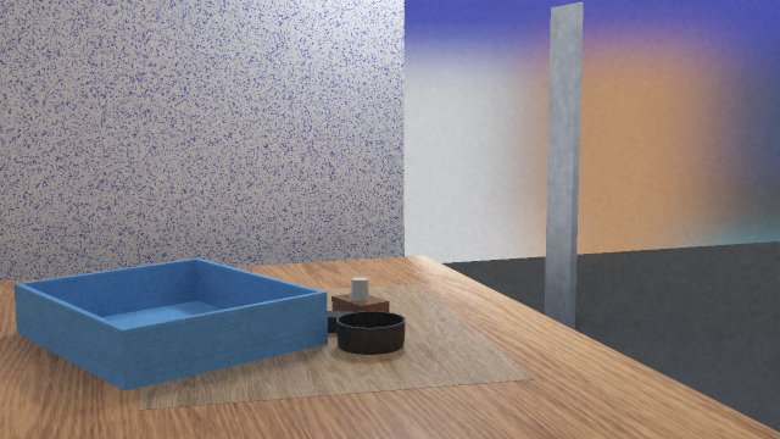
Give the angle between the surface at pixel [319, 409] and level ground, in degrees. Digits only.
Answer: 0
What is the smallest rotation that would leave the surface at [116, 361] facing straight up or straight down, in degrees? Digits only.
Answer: 90
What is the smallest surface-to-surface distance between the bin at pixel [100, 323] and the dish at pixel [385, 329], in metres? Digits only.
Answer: 0.010
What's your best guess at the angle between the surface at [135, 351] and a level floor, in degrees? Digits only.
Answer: 90
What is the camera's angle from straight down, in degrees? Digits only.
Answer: 82
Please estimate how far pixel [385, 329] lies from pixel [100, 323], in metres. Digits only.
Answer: 0.279
